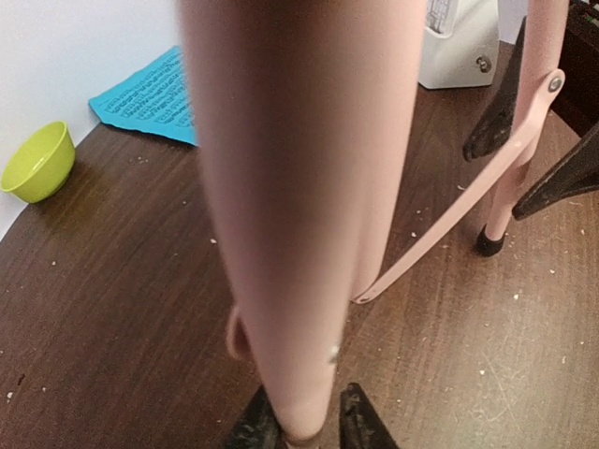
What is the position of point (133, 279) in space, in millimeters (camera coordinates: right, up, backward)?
(-141, -36, -225)

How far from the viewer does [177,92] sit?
36.3 cm

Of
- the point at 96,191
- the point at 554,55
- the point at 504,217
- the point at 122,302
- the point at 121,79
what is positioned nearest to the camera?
the point at 554,55

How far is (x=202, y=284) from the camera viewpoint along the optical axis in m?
0.22

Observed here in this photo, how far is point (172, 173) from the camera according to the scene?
28.2cm

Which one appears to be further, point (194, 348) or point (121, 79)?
point (121, 79)

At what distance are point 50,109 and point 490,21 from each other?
561mm

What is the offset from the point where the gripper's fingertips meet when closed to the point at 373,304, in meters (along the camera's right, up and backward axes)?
(0.042, 0.007, -0.107)

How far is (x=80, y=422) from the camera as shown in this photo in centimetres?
16.4

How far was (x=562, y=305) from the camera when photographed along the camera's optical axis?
0.18 m

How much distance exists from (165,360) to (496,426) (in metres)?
0.22

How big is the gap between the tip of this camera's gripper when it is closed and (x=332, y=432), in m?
0.09

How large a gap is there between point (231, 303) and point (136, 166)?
19.8cm

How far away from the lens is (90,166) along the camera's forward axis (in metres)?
0.31

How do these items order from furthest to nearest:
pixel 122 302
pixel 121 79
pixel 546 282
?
pixel 121 79, pixel 122 302, pixel 546 282

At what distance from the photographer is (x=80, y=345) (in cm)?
19.7

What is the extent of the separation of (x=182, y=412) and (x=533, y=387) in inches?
9.13

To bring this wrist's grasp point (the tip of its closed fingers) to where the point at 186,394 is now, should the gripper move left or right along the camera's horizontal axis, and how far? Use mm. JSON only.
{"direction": "left", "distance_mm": 80}

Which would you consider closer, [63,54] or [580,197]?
[580,197]

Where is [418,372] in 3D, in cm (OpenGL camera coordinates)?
(6.8, -8.5, -17.3)

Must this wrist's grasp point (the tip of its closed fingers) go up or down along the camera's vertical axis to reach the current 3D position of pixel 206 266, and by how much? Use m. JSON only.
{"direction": "up", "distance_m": 0.029}

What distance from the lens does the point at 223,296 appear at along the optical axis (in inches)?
8.36

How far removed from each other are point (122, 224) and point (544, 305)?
1.174 ft

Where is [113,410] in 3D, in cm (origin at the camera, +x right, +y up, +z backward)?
(-13.8, -12.5, -17.0)

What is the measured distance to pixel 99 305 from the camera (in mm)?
215

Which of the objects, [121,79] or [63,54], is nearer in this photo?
[63,54]

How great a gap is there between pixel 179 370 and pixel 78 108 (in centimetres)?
40.1
